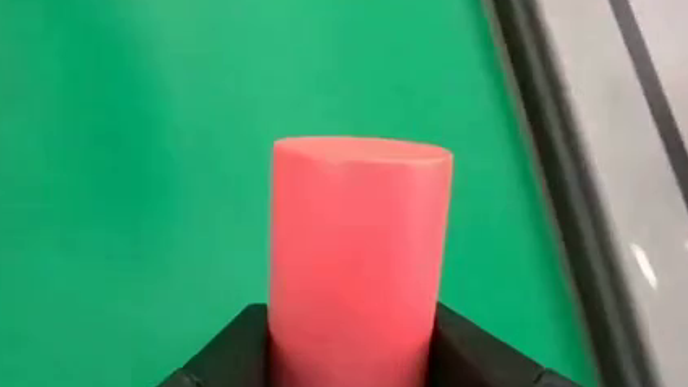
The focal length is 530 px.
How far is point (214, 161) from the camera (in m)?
0.272
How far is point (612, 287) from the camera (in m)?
0.275
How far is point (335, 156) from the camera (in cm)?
7.8
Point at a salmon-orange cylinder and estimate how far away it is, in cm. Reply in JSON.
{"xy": [360, 188], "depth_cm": 7.6}
